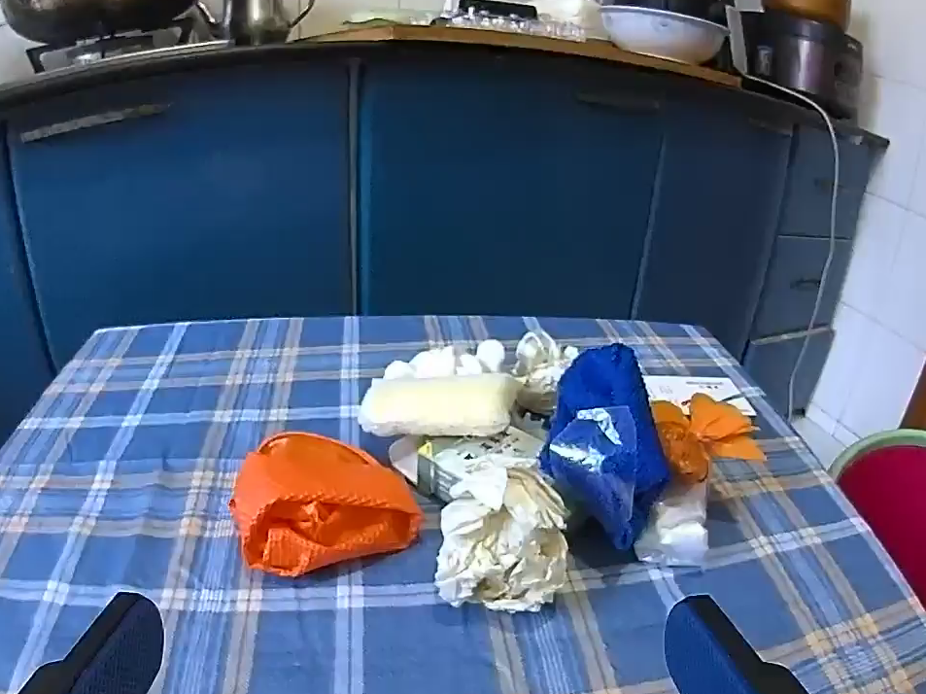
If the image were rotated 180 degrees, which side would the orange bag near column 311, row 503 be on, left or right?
right
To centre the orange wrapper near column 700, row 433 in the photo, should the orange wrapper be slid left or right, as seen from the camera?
left
